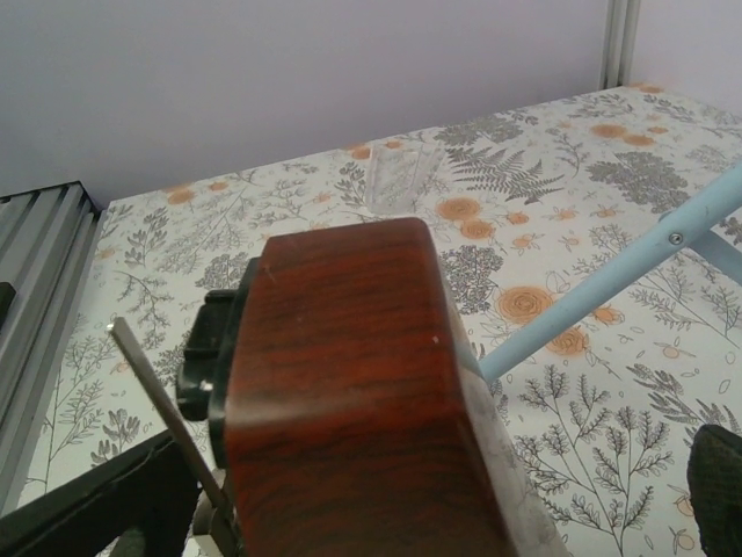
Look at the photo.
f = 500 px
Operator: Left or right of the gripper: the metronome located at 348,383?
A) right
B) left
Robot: B) left
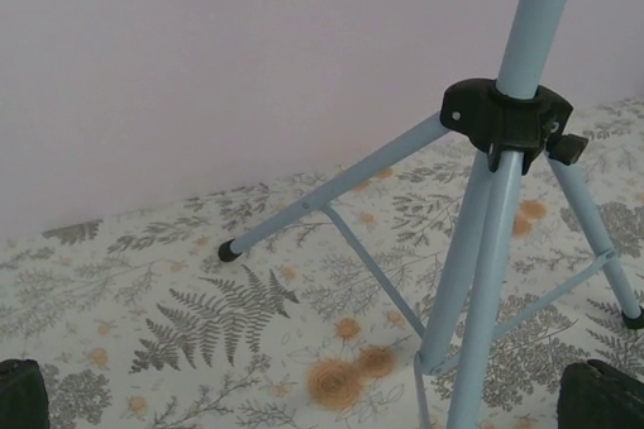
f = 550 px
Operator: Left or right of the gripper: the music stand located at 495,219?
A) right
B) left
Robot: A) right
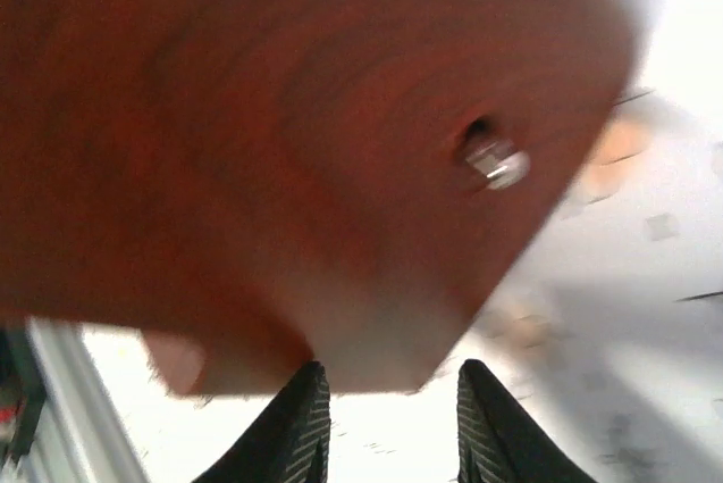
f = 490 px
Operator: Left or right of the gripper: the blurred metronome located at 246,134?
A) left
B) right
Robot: A) left
